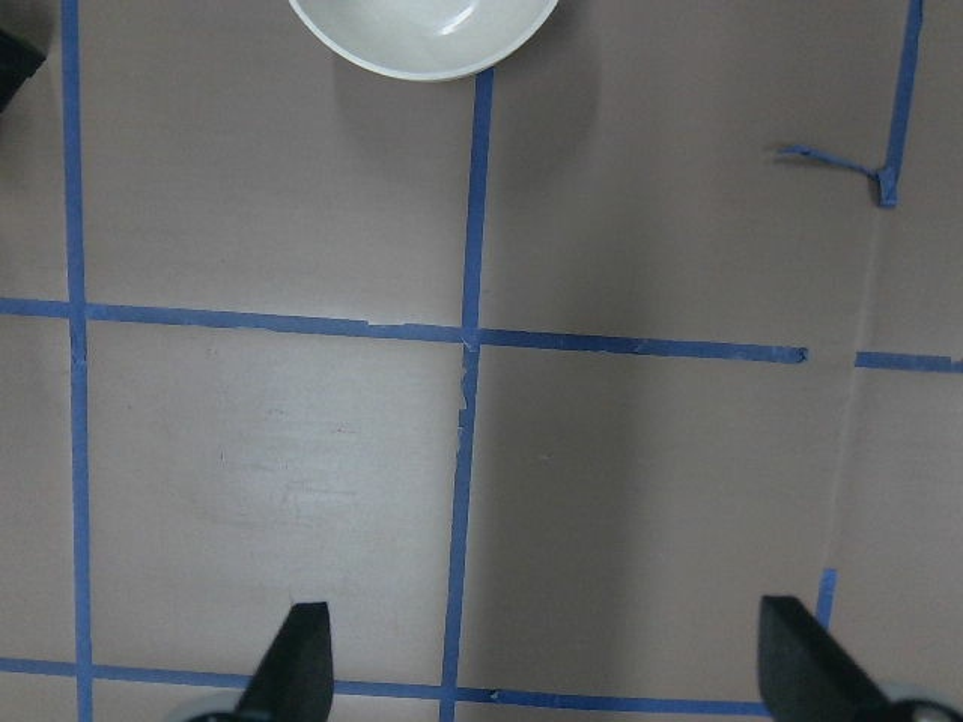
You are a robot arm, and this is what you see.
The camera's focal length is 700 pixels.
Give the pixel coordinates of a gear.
not found
